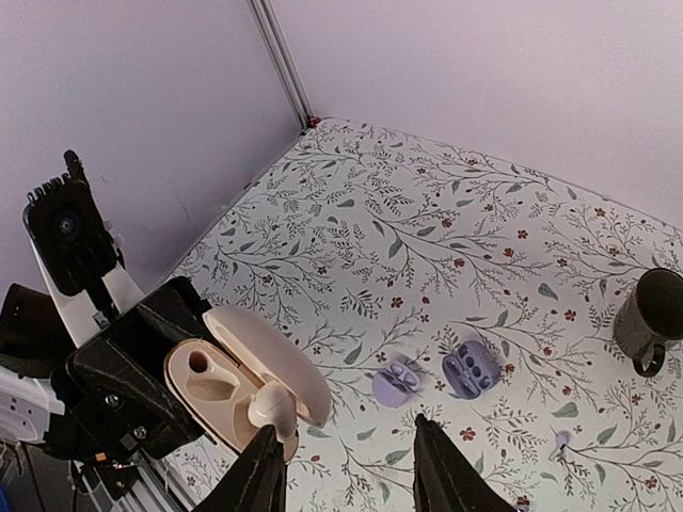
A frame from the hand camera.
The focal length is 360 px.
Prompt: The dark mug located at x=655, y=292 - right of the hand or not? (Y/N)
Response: Y.

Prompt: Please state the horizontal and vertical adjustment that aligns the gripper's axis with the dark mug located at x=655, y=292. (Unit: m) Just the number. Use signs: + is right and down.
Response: 0.378, 0.094

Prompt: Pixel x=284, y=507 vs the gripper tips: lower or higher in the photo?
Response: Lower.

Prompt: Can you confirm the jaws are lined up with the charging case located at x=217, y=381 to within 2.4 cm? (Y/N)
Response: N.

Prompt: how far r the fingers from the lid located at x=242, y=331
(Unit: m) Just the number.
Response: 0.045

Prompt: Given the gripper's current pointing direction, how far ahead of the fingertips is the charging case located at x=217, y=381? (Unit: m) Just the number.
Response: 0.022

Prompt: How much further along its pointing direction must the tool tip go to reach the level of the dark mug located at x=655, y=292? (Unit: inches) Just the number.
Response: 8.3

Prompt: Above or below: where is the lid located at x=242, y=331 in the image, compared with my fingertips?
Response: Above.

